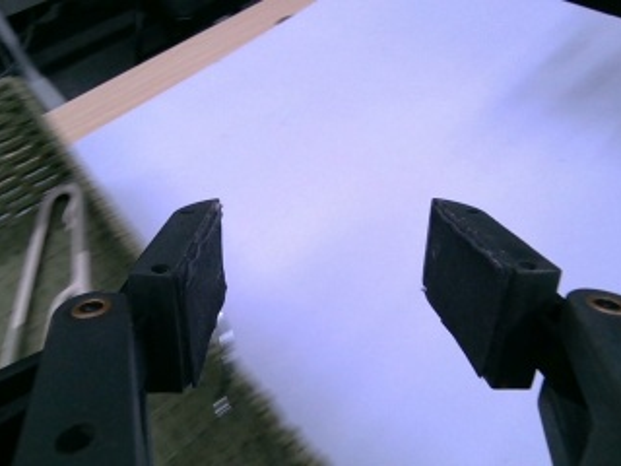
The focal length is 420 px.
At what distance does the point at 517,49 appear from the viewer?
20.03 inches

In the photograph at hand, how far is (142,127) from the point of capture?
44.6cm

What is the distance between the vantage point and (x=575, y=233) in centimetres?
35.6

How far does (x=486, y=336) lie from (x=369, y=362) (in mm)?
225

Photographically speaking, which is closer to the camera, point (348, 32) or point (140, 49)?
point (348, 32)

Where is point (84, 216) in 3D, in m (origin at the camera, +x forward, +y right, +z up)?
(0.366, -0.200, 0.015)

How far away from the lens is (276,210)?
37.6 cm

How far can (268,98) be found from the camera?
0.466 m

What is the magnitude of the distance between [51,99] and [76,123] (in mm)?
1108

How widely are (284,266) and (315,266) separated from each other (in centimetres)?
2.5

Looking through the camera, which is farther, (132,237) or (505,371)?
(132,237)

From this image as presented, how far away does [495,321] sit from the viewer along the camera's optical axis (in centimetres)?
8.0

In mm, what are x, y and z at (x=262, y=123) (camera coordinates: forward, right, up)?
(443, -50, 115)

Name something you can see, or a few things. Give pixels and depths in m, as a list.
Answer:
- white sheet (429,125): 0.435 m

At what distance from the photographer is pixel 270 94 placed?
18.52 inches

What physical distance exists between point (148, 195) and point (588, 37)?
54.7cm

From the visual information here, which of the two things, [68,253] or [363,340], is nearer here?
[363,340]

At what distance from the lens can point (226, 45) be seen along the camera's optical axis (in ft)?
1.828
